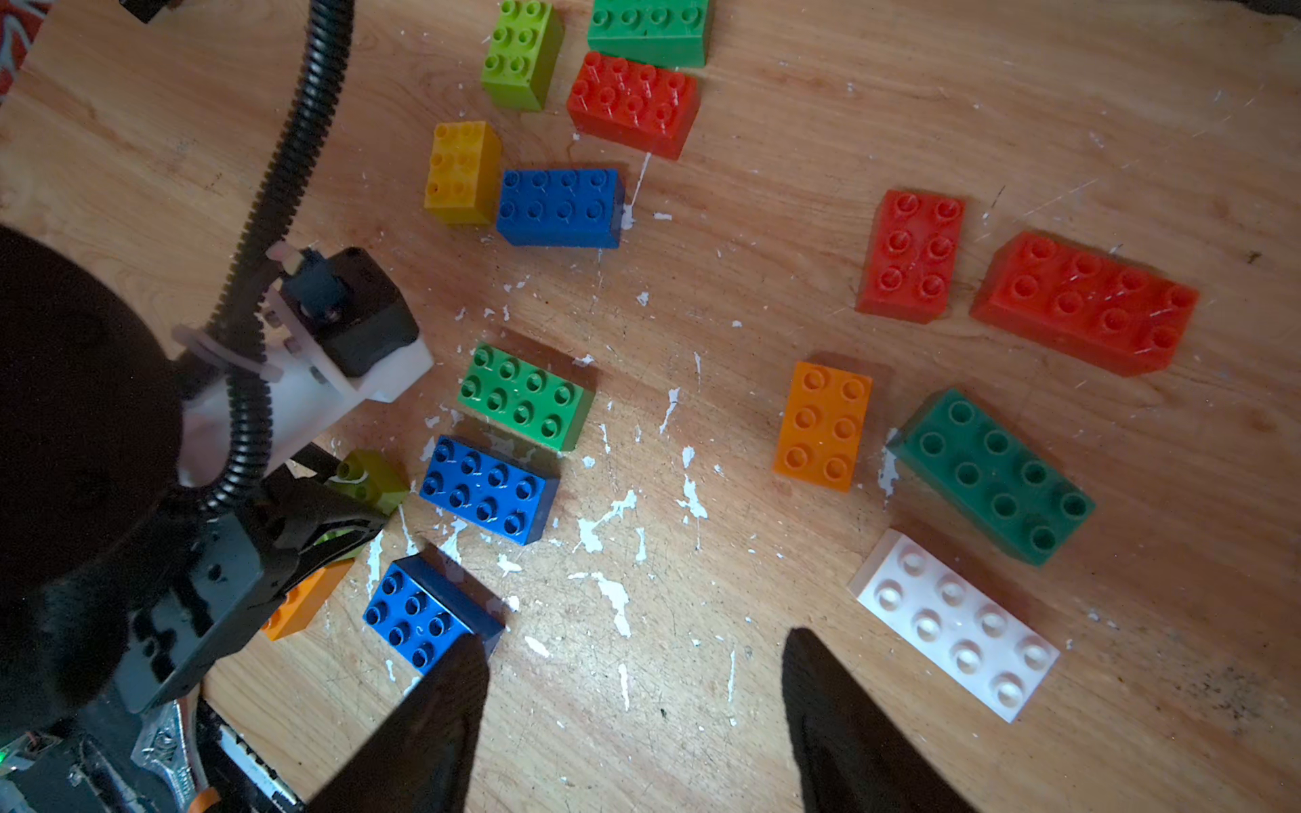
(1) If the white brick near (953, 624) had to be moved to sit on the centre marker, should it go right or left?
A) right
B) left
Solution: B
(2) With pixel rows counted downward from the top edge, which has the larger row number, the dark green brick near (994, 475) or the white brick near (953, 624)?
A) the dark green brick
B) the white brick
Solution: B
